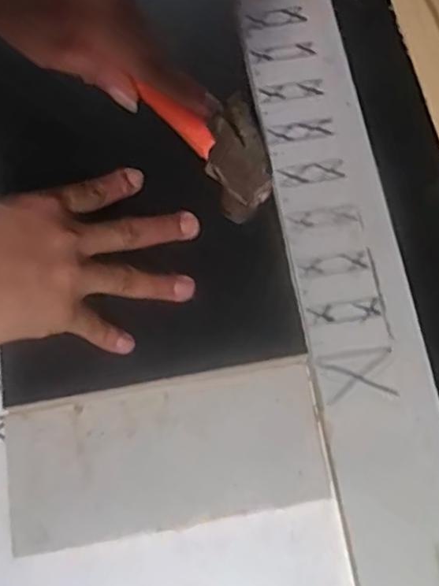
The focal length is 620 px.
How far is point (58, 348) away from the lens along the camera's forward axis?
383 mm

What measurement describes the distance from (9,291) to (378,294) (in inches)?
8.54

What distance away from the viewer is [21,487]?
379 mm

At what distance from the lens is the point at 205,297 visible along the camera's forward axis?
0.39 metres

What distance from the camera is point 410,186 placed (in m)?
0.43

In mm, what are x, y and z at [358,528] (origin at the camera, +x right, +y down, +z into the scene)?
(82, 136, 373)

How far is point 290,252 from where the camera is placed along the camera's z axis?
0.39 meters

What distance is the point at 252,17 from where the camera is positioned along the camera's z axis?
1.426ft

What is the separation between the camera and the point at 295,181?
15.87 inches

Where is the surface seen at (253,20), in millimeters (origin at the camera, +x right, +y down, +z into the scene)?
(25, -198, 434)

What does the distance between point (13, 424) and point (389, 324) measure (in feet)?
0.78

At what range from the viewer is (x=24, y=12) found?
1.028ft

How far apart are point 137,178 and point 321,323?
0.490 feet

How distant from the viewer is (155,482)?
1.254ft

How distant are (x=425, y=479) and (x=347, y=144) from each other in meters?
0.22

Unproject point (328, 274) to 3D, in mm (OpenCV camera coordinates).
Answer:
(69, -13, 388)
